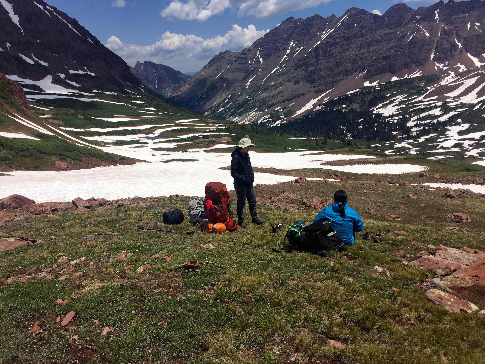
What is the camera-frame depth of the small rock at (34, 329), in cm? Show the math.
Edges: (39, 321), (28, 334)
Actual size across the line of sight ≈ 36.1 cm
Apparent size = √((39 − 28)² + (334 − 321)²) = 17 px
Focal length ≈ 260 px
Distance = focal length × actual size ÷ apparent size = 260 × 36.1 ÷ 17 = 552.1 cm
